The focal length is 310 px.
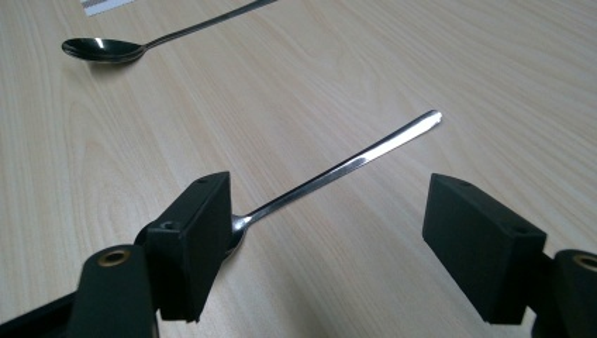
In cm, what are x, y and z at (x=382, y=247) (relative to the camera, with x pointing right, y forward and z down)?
(4.2, 15.3, 3.9)

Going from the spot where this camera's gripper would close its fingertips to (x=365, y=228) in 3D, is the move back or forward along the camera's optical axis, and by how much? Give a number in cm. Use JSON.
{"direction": "forward", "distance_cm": 4.5}

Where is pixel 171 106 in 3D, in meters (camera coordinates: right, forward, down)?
(-0.087, 0.208, -0.043)

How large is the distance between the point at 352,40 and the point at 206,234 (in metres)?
0.204

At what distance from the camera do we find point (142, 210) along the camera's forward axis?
16.9 cm

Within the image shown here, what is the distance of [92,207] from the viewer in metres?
0.171

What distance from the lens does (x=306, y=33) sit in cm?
24.0

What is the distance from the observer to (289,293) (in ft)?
0.471

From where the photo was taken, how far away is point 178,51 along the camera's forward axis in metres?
0.238

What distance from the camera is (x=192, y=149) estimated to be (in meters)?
0.189

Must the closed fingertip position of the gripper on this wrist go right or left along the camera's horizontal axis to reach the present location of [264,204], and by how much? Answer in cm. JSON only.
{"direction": "left", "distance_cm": 2.7}

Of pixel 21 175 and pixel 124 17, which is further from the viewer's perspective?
pixel 124 17

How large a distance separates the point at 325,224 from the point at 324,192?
0.019 m

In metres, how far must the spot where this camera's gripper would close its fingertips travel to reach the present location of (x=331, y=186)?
0.060

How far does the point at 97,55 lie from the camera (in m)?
0.220

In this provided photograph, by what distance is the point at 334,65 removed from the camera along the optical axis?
22.1cm

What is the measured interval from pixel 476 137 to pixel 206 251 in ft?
0.565

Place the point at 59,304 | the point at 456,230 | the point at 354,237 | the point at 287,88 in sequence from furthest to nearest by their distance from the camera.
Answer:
1. the point at 287,88
2. the point at 354,237
3. the point at 456,230
4. the point at 59,304

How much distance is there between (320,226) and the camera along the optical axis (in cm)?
16.0

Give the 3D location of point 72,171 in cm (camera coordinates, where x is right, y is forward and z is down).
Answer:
(-13.7, 18.5, 0.1)

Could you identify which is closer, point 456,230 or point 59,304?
point 59,304

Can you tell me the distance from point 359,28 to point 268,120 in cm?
11.3

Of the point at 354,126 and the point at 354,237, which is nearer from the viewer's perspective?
the point at 354,237

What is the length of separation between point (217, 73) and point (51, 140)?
0.382ft

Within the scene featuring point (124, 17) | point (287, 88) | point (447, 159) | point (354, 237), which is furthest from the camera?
point (124, 17)

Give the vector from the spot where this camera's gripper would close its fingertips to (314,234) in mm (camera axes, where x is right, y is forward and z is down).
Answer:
(0, 45, 27)

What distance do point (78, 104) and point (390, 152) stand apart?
21.5cm
